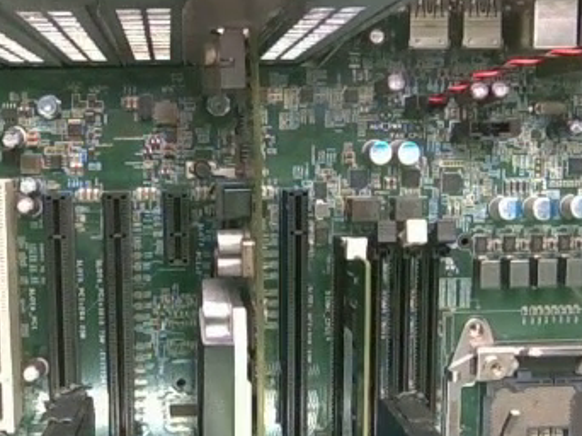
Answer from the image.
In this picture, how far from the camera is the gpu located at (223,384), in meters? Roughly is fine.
about 0.17 meters
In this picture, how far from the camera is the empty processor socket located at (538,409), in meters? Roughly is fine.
about 0.26 meters
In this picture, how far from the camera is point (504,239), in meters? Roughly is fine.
about 0.25 meters
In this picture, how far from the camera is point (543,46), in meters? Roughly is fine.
about 0.22 meters
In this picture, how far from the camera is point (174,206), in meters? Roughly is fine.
about 0.23 meters
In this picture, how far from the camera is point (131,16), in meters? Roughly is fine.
about 0.14 meters
